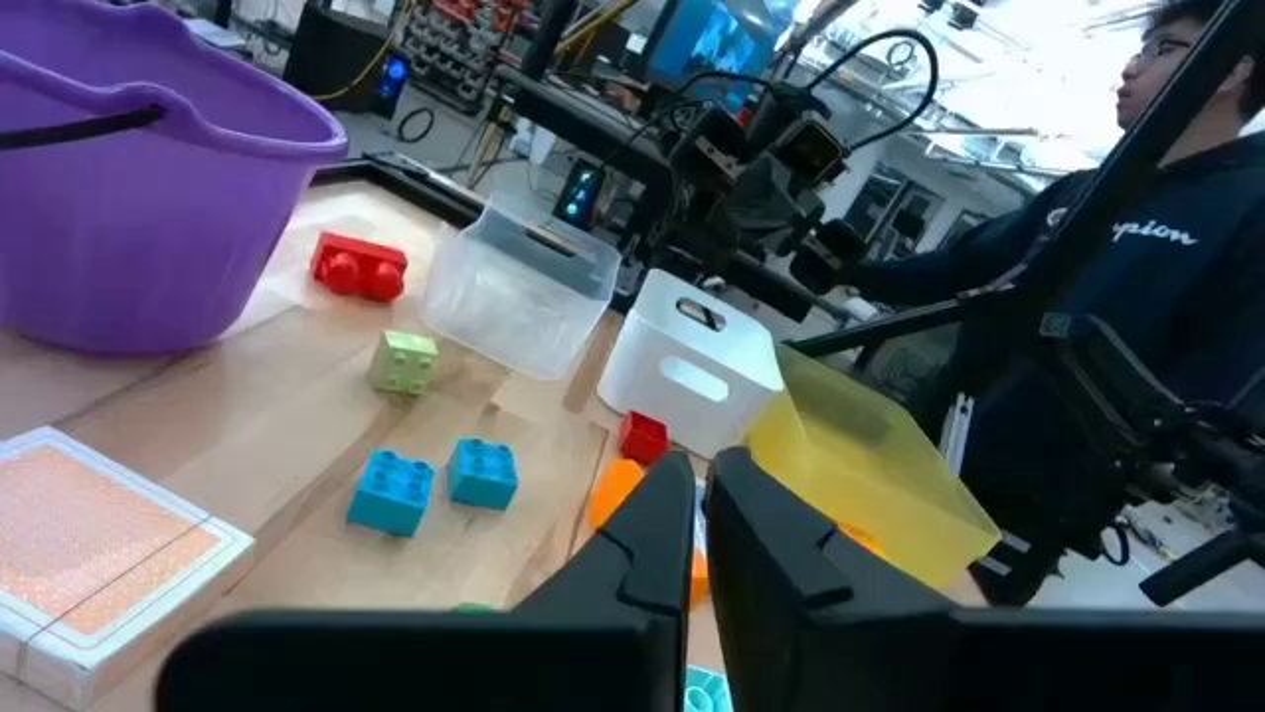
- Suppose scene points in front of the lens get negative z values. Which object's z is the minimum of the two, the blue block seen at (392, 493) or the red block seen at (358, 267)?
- The red block.
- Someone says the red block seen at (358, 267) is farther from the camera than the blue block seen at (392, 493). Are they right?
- Yes.
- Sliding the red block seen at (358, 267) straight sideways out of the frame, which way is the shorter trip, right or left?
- Left.
